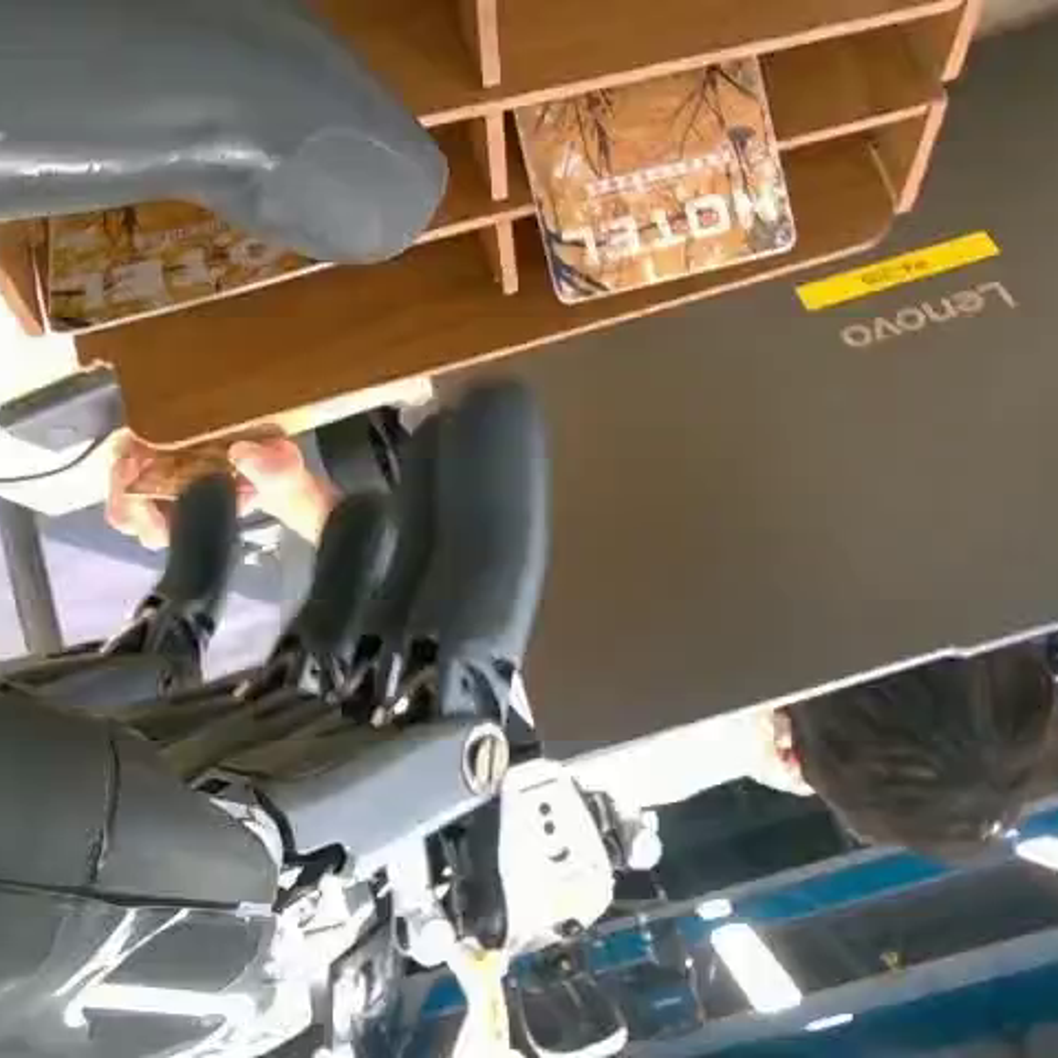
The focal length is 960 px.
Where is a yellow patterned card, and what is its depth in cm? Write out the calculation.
Location: (651, 153)
Edges: (539, 207), (776, 153)
Span in the image = √((776 - 539)² + (207 - 153)²) = 243 px
Physical span ≈ 5.5 cm
Depth = focal length · physical span / span in the image = 960 · 5.5 / 243 = 21.7 cm
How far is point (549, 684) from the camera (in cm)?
30.2
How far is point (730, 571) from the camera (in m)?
0.313
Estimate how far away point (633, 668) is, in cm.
30.2
